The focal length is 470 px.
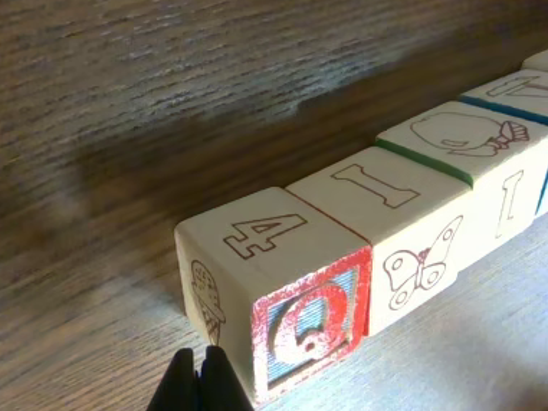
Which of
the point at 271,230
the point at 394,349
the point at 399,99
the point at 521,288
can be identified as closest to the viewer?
the point at 271,230

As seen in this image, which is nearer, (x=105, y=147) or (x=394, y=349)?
(x=105, y=147)

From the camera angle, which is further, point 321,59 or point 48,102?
point 321,59

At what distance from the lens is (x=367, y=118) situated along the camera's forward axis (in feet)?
0.42

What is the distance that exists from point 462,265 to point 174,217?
0.237ft

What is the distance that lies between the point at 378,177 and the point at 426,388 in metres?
0.16

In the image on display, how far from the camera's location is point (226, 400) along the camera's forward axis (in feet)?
0.23

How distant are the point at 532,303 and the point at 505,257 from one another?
2.54 inches

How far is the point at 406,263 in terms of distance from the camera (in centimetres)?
10.7

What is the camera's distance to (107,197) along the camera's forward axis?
9.0cm

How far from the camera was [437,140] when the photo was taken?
0.12m

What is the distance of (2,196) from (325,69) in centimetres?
7.5

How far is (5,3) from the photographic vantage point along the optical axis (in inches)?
2.61

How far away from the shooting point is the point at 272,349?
9.1 cm

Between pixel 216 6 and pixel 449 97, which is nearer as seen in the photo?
pixel 216 6

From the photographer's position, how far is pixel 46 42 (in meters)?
0.07

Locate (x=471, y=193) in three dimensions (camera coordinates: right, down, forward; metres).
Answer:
(0.043, -0.003, 0.111)

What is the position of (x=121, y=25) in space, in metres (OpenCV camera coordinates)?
(-0.026, -0.031, 0.078)

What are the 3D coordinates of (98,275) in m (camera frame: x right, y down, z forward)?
(-0.038, 0.015, 0.097)

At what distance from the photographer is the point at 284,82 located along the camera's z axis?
105 millimetres

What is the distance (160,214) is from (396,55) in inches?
2.83

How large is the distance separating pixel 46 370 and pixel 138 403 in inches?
1.23

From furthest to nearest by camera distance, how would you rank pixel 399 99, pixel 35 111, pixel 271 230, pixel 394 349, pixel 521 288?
1. pixel 521 288
2. pixel 394 349
3. pixel 399 99
4. pixel 271 230
5. pixel 35 111
